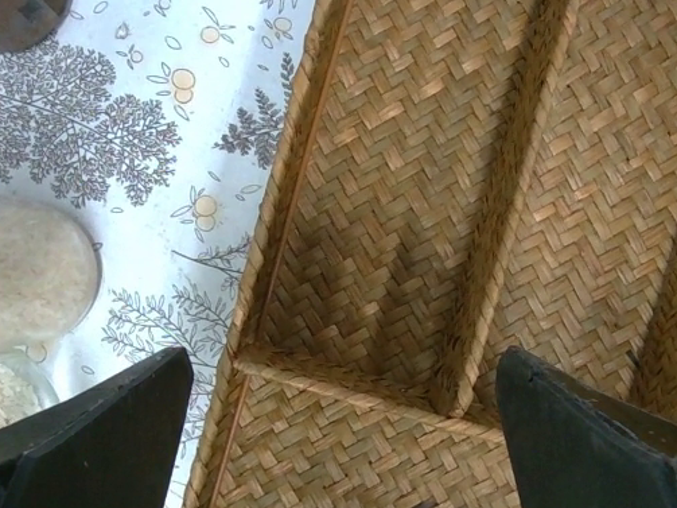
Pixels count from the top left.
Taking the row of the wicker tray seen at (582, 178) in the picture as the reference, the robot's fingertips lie below it.
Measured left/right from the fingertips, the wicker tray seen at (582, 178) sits 4.2 inches to the right.
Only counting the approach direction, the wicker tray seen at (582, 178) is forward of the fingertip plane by 4.7 inches.
